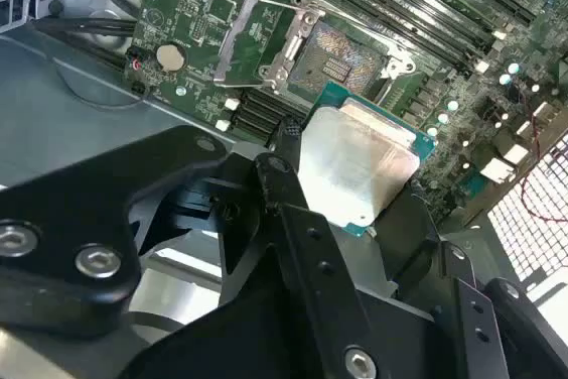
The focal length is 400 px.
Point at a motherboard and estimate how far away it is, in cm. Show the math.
Location: (457, 40)
Edge pixels: (132, 86), (567, 86)
Apparent span = 567 - 132 = 435 px
Physical span: about 33.2 cm
Depth = focal length * physical span / apparent span = 400 * 33.2 / 435 = 30.5 cm
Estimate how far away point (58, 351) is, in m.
0.05
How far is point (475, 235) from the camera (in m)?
0.32
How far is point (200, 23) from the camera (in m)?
0.28
